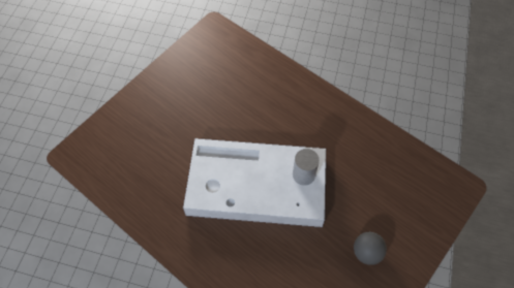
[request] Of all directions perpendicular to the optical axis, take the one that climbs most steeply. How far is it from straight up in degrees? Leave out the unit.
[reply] 62
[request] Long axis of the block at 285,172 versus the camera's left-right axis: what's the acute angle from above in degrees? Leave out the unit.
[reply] 5
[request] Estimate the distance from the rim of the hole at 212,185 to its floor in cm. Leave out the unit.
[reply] 0.5
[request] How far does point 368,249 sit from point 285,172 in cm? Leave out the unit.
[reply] 14.9
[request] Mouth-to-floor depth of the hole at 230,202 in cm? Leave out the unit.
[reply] 0.7
